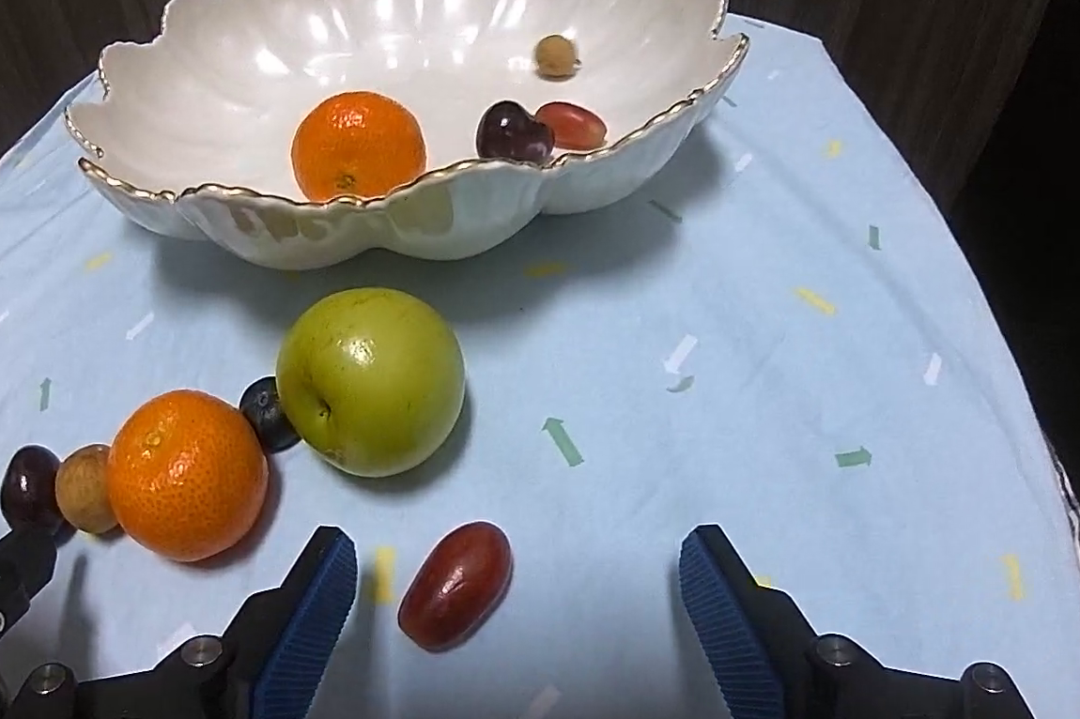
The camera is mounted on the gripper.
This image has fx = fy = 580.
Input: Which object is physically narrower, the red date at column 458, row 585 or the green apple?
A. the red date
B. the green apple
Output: A
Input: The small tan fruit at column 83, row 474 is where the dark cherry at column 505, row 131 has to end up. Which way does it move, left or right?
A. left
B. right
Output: A
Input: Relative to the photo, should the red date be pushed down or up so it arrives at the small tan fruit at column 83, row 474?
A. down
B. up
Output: B
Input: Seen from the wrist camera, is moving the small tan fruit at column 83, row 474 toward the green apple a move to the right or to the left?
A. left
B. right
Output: B
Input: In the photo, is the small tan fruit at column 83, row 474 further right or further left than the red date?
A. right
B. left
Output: B
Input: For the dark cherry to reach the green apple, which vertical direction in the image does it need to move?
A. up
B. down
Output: B
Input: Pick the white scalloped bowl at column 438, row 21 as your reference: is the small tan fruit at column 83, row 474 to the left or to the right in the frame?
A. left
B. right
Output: A
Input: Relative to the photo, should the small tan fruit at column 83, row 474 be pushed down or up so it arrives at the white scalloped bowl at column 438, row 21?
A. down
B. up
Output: B
